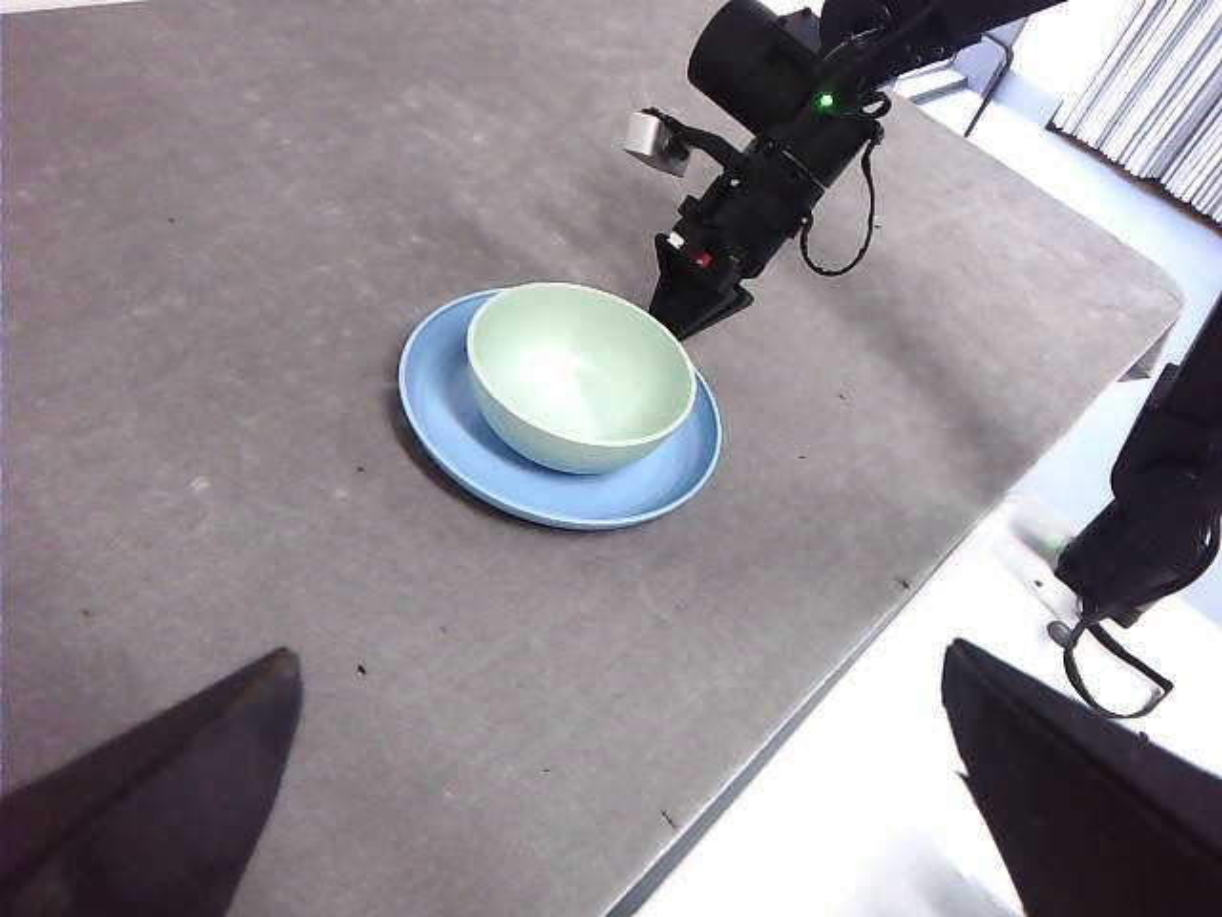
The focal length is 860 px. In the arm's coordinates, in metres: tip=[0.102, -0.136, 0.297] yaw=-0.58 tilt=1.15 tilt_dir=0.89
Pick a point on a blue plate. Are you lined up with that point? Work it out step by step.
Blue plate: pixel (646, 488)
Spot straight below the gripper: below the picture
Gap right in the picture ≈ 0.071 m
Gap up in the picture ≈ 0.287 m
Picture right, in the arm's axes = (cos(yaw), sin(yaw)) = (cos(-0.58), sin(-0.58)) = (0.836, -0.548)
Picture up, in the arm's axes = (-sin(yaw), cos(yaw)) = (0.548, 0.836)
Move = gap right * picture right + gap up * picture up = 0.071 * (0.836, -0.548) + 0.287 * (0.548, 0.836) = (0.217, 0.201) m
New position = tip + move = (0.102, -0.136) + (0.217, 0.201) = (0.319, 0.065) m
Length of the move = sqrt(0.217^2 + 0.201^2) = 0.296 m
Lined up (within 0.02 m)? 0.296 >= 0.02, so no
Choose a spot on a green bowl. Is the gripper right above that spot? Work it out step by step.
Green bowl: pixel (583, 381)
Spot straight below the gripper: below the picture
Gap right in the picture ≈ 0.029 m
Gap up in the picture ≈ 0.363 m
Picture right, in the arm's axes = (cos(yaw), sin(yaw)) = (cos(-0.58), sin(-0.58)) = (0.836, -0.548)
Picture up, in the arm's axes = (-sin(yaw), cos(yaw)) = (0.548, 0.836)
Move = gap right * picture right + gap up * picture up = 0.029 * (0.836, -0.548) + 0.363 * (0.548, 0.836) = (0.223, 0.288) m
New position = tip + move = (0.102, -0.136) + (0.223, 0.288) = (0.325, 0.152) m
Length of the move = sqrt(0.223^2 + 0.288^2) = 0.364 m
Lined up (within 0.02 m)? 0.364 >= 0.02, so no
